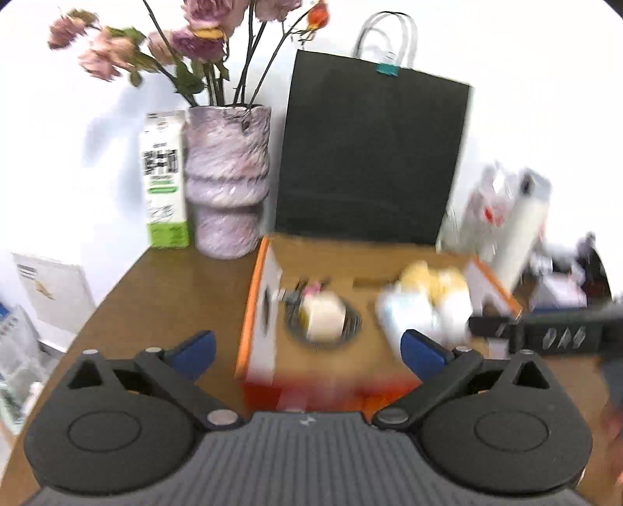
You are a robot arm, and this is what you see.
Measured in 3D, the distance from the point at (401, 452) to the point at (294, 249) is 0.358 m.
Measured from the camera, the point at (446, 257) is 0.409 m away.
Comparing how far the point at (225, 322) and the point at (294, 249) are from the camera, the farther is the point at (294, 249).
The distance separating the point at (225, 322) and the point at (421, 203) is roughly 0.313 m.
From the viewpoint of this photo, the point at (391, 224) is 0.416 m away.
